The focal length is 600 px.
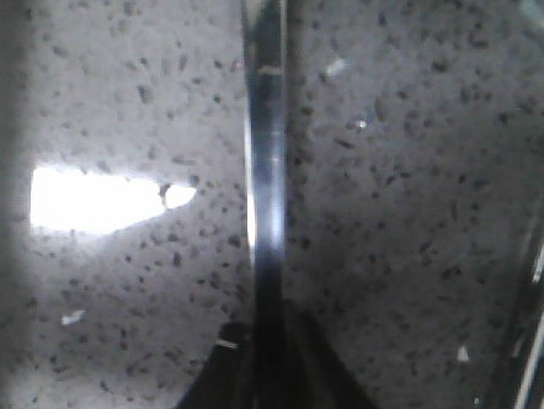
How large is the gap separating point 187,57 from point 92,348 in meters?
0.06

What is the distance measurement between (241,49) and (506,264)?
0.07 m

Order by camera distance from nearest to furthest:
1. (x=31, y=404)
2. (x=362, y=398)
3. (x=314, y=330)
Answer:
(x=362, y=398) < (x=314, y=330) < (x=31, y=404)

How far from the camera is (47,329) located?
125 mm

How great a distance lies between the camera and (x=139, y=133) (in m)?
0.12

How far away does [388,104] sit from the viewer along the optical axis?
0.12 metres

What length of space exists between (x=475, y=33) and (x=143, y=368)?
94 millimetres

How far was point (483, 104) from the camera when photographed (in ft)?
0.38

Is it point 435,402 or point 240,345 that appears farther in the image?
point 435,402

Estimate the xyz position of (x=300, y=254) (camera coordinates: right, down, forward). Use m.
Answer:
(0.006, 0.010, 0.123)

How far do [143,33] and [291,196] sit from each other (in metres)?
0.04

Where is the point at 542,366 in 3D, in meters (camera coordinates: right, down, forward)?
(0.056, 0.034, 0.128)

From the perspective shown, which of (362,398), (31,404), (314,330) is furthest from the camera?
(31,404)

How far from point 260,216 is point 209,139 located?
18 mm

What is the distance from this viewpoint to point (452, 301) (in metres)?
0.12

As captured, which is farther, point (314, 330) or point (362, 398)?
point (314, 330)

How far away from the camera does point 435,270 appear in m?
0.12

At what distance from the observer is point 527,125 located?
0.12 meters

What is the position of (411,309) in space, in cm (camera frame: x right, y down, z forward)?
(2.9, 2.2, 12.6)

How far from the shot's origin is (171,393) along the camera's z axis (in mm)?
129

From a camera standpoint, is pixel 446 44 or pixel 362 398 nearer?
pixel 362 398

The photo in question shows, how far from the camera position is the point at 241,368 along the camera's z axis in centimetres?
9.3
